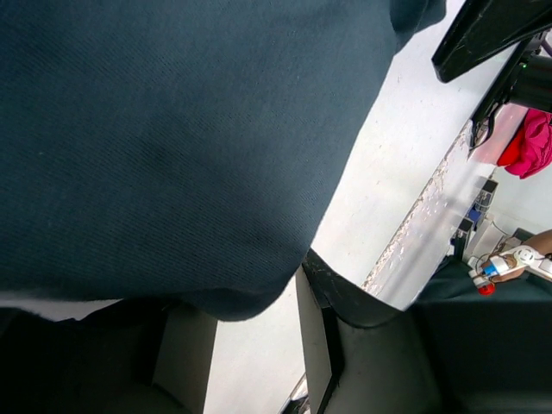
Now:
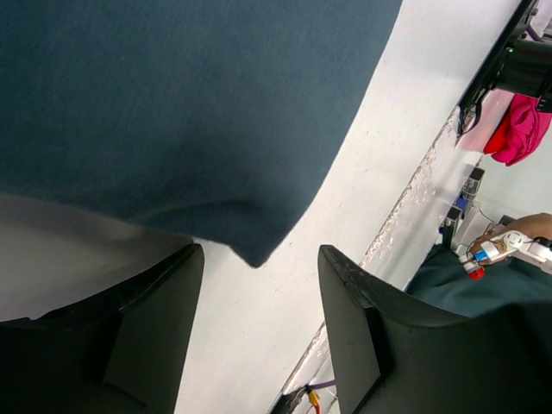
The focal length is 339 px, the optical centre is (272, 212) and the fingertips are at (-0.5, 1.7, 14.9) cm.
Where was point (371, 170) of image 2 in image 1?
[383, 181]
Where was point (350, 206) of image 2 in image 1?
[362, 216]
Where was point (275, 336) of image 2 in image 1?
[286, 341]
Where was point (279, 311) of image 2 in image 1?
[291, 316]
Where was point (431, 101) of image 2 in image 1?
[444, 115]
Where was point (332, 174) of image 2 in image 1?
[345, 186]
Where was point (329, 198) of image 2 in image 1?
[343, 208]
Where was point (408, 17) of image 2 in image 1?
[421, 39]
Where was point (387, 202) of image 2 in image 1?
[399, 213]
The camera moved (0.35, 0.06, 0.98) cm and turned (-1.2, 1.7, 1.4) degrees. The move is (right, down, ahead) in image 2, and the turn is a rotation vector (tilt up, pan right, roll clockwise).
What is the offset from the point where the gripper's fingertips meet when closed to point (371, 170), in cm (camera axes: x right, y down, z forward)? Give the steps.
In image 1: (383, 181)
Lens distortion: small
Without the rotation = (383, 181) rotated by (1.2, -1.7, -1.4) degrees = (371, 172)
Disparity in y = 172 − 170 = 2 px, too small to triangulate
Depth ≈ 27.8 cm
Right of the camera = (x − centre x) × depth / focal length = (371 − 272) × 27.8 / 339 = 8.1 cm
Down from the camera = (y − centre y) × depth / focal length = (170 − 212) × 27.8 / 339 = -3.4 cm
From the fingertips = (right, down, depth) − fingertips = (8.1, -3.4, 27.8) − (-0.5, 1.7, 14.9) = (8.6, -5.1, 12.9) cm
Between the fingers? no
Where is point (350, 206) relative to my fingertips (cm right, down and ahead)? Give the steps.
In image 1: (362, 216)
Lens distortion: small
Without the rotation = (362, 216) rotated by (1.2, -1.7, -1.4) degrees = (351, 207)
Disparity in x = 351 − 350 = 1 px, too small to triangulate
Depth ≈ 28.1 cm
Right of the camera = (x − centre x) × depth / focal length = (350 − 272) × 28.1 / 339 = 6.5 cm
Down from the camera = (y − centre y) × depth / focal length = (206 − 212) × 28.1 / 339 = -0.5 cm
From the fingertips = (right, down, depth) − fingertips = (6.5, -0.5, 28.1) − (-0.5, 1.7, 14.9) = (7.0, -2.2, 13.2) cm
Between the fingers? no
